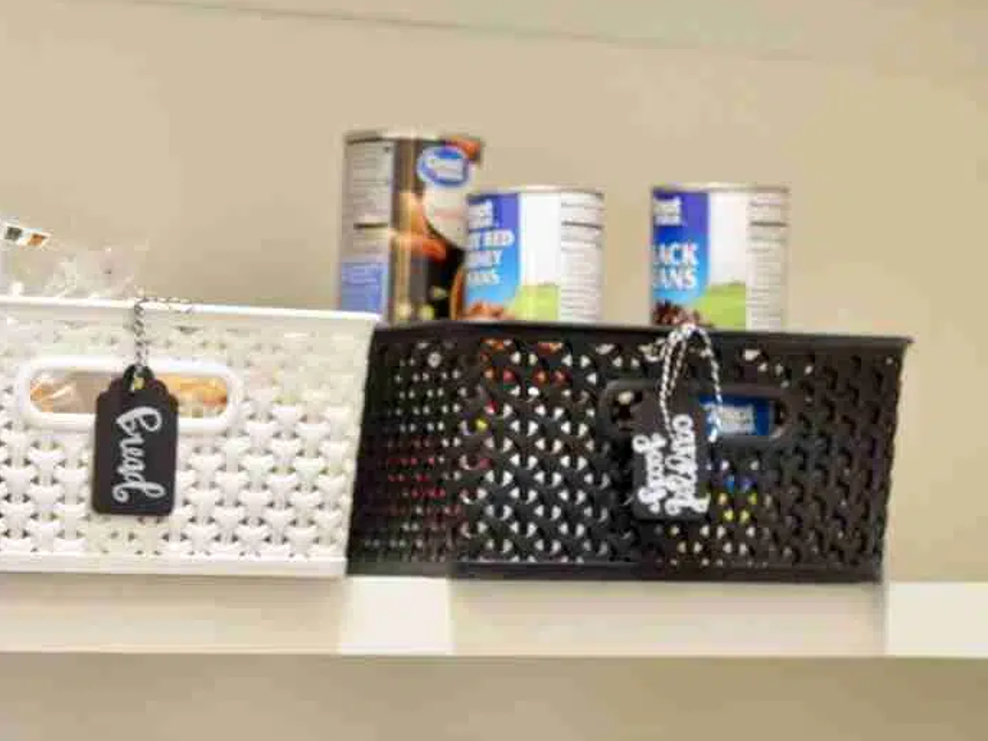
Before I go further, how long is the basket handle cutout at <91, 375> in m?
0.12
